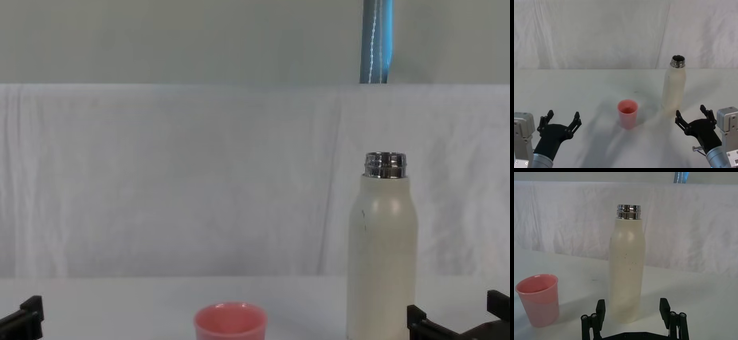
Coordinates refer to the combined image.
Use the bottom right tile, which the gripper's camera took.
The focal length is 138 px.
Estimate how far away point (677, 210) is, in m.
0.516
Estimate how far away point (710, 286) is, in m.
0.421
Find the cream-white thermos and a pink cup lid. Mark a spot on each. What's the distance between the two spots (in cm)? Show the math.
Cream-white thermos: at (626, 266), depth ≈ 22.4 cm
Pink cup lid: at (538, 299), depth ≈ 23.3 cm
Offset across the image ≈ 16.1 cm
Depth offset = 23.3 - 22.4 = 0.9 cm
Distance = √(offset across the image² + depth offset²) = √(16.1² + 0.9²) = 16.1 cm
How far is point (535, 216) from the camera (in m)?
0.660
